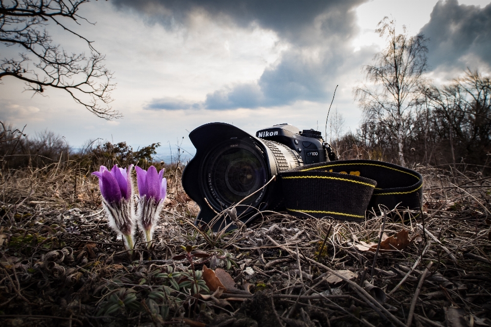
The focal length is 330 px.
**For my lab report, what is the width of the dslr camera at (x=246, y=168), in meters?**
Approximately 0.110 m

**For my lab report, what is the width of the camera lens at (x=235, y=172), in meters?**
Approximately 0.077 m

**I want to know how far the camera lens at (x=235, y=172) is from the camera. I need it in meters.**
Approximately 0.390 m

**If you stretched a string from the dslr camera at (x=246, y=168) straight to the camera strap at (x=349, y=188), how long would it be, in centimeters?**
Approximately 11.6 cm

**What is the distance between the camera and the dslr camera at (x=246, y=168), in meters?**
Approximately 0.379 m

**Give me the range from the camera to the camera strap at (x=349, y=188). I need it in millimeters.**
Approximately 362 mm

